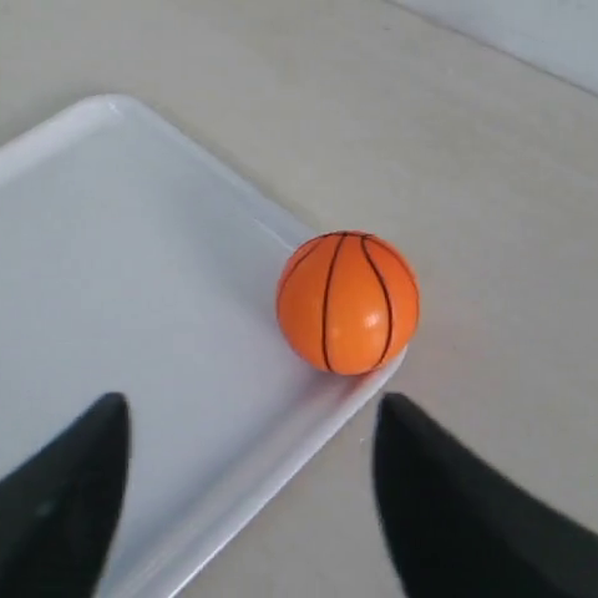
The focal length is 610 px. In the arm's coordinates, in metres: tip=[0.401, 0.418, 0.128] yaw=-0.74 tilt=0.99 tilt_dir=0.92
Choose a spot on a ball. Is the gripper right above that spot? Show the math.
Ball: pixel (348, 289)
Spot straight below the gripper: (294, 571)
Error right in the image ≈ 0.025 m
Error up in the image ≈ 0.080 m
Image right, in the arm's axes = (cos(yaw), sin(yaw)) = (cos(-0.74), sin(-0.74)) = (0.738, -0.674)
Image up, in the arm's axes = (-sin(yaw), cos(yaw)) = (0.674, 0.738)
Move = error right × image right + error up × image up = 0.025 × (0.738, -0.674) + 0.080 × (0.674, 0.738) = (0.072, 0.042) m
New position = tip + move = (0.401, 0.418) + (0.072, 0.042) = (0.473, 0.460) m
Length of the move = √(0.072² + 0.042²) = 0.083 m
Lined up (within 0.02 m)? 0.083 ≥ 0.02, so no
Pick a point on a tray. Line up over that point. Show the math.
Tray: pixel (99, 258)
Spot straight below the gripper: (294, 571)
Error right in the image ≈ -0.099 m
Error up in the image ≈ 0.150 m
Image right, in the arm's axes = (cos(yaw), sin(yaw)) = (cos(-0.74), sin(-0.74)) = (0.738, -0.674)
Image up, in the arm's axes = (-sin(yaw), cos(yaw)) = (0.674, 0.738)
Move = error right × image right + error up × image up = -0.099 × (0.738, -0.674) + 0.150 × (0.674, 0.738) = (0.028, 0.177) m
New position = tip + move = (0.401, 0.418) + (0.028, 0.177) = (0.429, 0.595) m
Length of the move = √(0.028² + 0.177²) = 0.179 m
Lined up before the move (within 0.02 m)? 0.179 ≥ 0.02, so no
